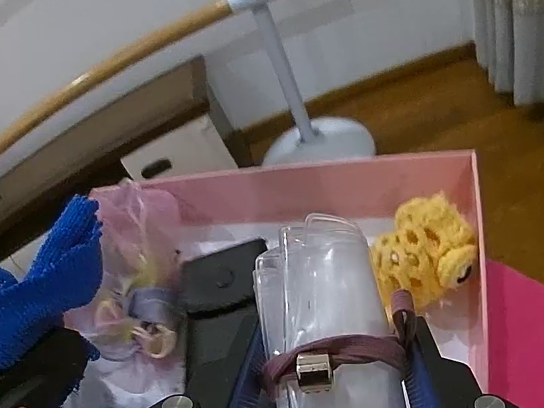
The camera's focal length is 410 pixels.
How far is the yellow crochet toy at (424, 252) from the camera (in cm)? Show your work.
Physical span ≈ 5.4 cm
Edges: (410, 198), (438, 304)
Apparent span = √((438 − 410)² + (304 − 198)²) = 110 px
Distance from the camera = focal length × physical span / apparent span = 410 × 5.4 / 110 = 20.1 cm
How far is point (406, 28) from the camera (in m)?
1.402
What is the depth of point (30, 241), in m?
1.105
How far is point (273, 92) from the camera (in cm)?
141.8
